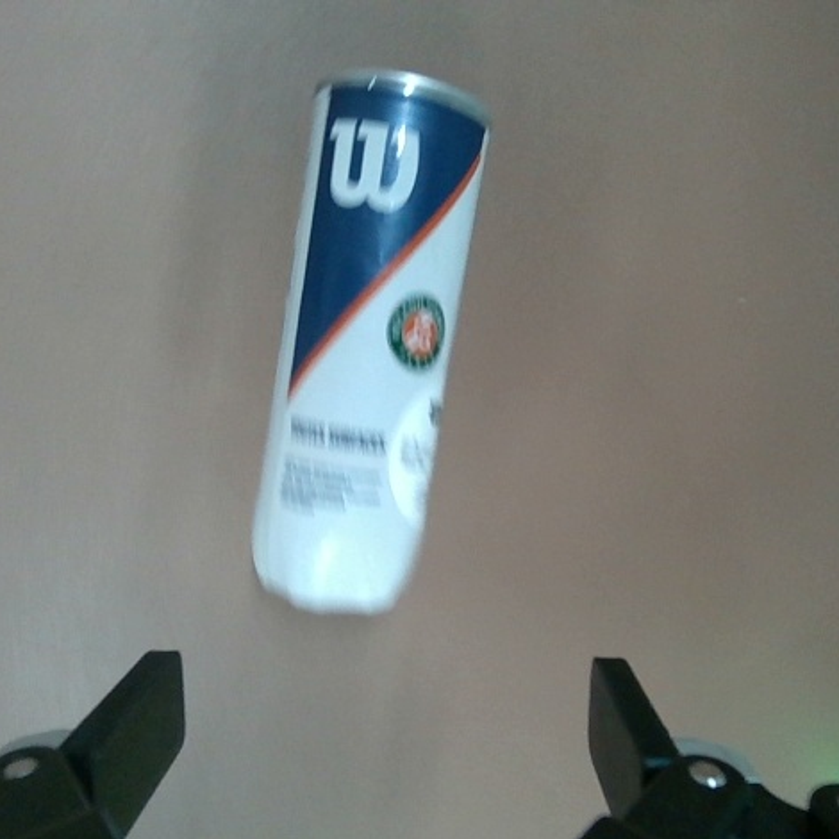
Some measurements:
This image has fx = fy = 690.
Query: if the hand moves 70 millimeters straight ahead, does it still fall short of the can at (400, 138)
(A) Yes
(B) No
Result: A
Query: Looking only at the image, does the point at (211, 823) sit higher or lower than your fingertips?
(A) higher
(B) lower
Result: B
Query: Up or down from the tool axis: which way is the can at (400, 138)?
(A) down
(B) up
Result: B
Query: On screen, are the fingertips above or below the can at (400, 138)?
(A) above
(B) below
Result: B
